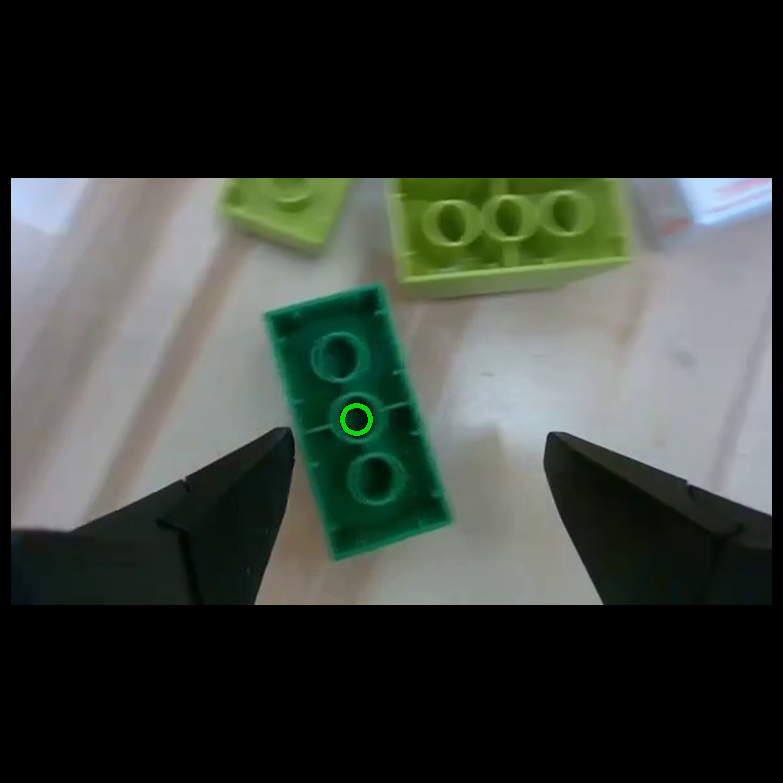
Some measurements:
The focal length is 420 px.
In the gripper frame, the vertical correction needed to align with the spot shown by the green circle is 0.4 inches up.
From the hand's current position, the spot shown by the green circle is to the left.
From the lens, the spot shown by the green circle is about 4.1 inches away.
